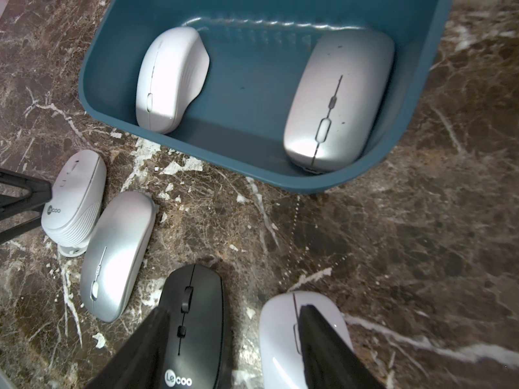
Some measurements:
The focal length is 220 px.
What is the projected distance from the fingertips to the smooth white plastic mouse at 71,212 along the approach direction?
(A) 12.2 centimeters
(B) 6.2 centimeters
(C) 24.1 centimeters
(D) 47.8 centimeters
A
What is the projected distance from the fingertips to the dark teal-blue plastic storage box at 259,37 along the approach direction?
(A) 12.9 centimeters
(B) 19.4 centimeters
B
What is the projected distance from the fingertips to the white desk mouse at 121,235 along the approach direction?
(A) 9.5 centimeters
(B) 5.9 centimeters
A
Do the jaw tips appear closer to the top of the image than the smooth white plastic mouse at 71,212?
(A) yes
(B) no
B
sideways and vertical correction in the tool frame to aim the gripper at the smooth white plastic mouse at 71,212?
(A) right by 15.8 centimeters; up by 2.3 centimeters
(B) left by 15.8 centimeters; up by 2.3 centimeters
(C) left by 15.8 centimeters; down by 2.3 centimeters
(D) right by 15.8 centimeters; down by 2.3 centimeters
C
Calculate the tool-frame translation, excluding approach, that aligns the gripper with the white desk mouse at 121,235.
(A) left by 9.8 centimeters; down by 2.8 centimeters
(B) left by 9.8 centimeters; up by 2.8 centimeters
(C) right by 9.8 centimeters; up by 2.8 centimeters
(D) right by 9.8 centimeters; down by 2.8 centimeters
A
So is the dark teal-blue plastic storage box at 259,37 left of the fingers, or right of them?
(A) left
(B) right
B
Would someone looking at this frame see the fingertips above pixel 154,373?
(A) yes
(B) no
A
